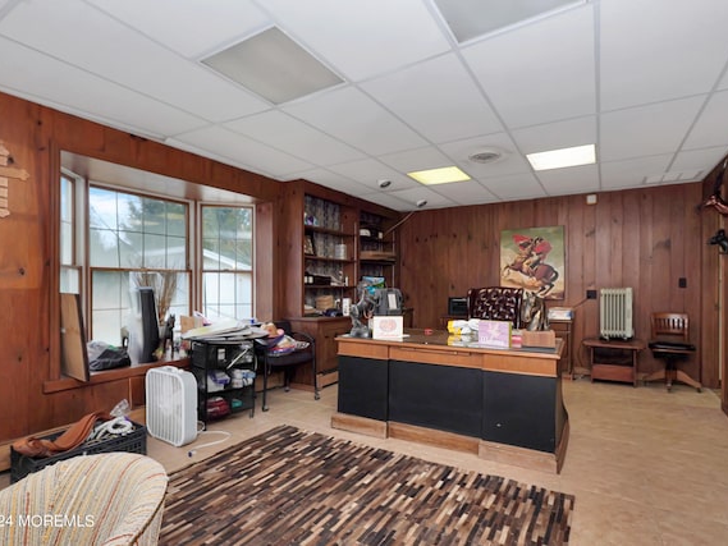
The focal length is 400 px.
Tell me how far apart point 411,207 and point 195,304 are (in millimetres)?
3708

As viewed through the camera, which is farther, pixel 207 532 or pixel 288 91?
pixel 288 91

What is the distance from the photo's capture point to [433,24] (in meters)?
1.94

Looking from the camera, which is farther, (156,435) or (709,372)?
(709,372)

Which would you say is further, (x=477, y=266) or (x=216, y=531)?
(x=477, y=266)

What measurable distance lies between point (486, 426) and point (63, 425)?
3.15 metres

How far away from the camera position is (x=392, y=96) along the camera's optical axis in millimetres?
2697

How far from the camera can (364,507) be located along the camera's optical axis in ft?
7.49

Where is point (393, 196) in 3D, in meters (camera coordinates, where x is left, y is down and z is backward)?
(-0.44, -1.13, -5.81)

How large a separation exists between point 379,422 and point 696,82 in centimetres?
324

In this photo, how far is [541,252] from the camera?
5817mm

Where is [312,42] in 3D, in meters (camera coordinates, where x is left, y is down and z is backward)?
(0.27, -1.22, -2.12)

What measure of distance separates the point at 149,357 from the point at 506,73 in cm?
370

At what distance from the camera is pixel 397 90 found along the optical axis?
103 inches

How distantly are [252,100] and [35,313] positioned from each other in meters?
2.18

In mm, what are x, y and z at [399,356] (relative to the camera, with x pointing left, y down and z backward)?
(-298, 685, -3252)

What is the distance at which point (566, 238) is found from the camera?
5656mm

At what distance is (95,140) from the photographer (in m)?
3.25

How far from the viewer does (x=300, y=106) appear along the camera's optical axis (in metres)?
2.90

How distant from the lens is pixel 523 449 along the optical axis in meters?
2.72

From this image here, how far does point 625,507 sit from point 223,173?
4.39 meters

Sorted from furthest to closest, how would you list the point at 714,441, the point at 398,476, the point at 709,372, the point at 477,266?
1. the point at 477,266
2. the point at 709,372
3. the point at 714,441
4. the point at 398,476

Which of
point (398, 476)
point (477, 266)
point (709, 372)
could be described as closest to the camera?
point (398, 476)
